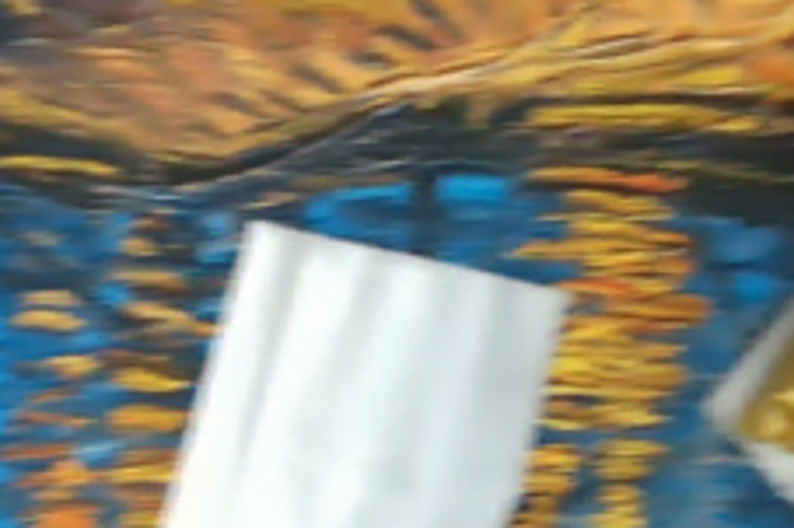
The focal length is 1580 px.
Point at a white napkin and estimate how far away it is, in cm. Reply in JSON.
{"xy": [365, 414], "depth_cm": 50.2}
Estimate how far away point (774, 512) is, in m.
0.536
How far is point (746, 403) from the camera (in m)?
0.493
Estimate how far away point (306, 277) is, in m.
0.484
